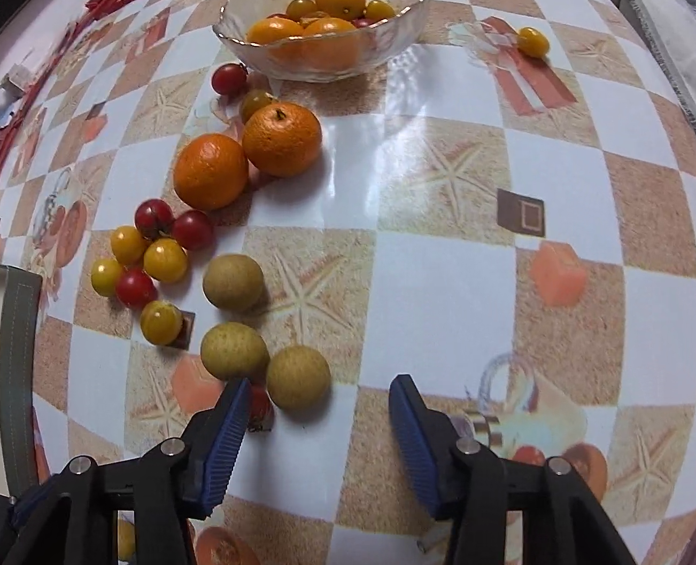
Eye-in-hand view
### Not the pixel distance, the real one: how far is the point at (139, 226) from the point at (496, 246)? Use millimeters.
Approximately 175 millimeters.

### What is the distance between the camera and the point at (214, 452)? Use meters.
Its depth is about 0.072 meters.

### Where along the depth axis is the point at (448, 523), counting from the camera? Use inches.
The point at (448, 523) sits about 4.3 inches away.

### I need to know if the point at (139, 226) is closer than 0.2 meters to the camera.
Yes.

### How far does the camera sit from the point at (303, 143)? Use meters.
I'd say 0.132 meters.

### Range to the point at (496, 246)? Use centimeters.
Close to 13.2 centimeters.

